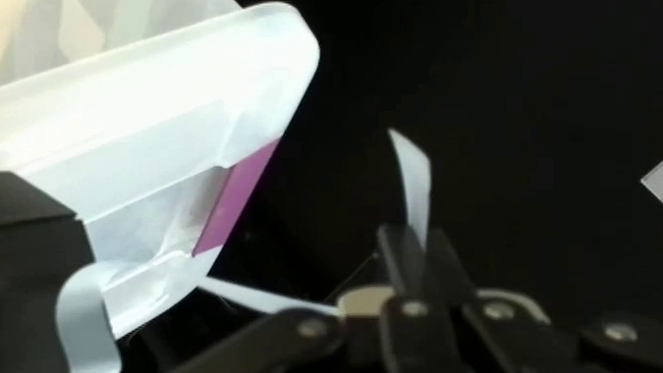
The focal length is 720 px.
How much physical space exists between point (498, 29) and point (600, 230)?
0.579 ft

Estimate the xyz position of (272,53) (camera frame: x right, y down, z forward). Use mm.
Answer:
(-23, -50, 273)

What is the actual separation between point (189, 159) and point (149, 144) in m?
0.038

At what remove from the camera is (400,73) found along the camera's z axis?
0.638m

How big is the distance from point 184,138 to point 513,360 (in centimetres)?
19.4

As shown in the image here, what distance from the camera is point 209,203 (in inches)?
14.28

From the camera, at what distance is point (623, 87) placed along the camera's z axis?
1.787ft

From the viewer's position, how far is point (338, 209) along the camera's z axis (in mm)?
702

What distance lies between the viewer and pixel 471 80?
1.987ft

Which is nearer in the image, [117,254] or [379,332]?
[379,332]

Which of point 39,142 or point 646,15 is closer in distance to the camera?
point 39,142

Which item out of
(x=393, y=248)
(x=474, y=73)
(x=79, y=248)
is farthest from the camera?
(x=474, y=73)

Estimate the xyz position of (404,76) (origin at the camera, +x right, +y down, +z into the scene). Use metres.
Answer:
(0.063, -0.097, 0.638)

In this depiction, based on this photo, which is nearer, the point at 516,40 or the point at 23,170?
the point at 23,170

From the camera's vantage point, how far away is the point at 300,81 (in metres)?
0.305

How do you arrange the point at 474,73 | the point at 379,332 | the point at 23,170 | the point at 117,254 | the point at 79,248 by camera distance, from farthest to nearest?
the point at 474,73, the point at 117,254, the point at 23,170, the point at 79,248, the point at 379,332

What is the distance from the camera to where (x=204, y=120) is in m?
0.278

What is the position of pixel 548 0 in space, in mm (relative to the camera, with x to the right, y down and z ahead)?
(164, -141, 561)

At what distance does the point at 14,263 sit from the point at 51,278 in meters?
0.011

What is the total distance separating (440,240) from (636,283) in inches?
18.08

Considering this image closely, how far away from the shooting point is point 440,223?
64.6 centimetres

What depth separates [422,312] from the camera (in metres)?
0.126

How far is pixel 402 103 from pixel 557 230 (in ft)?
0.556
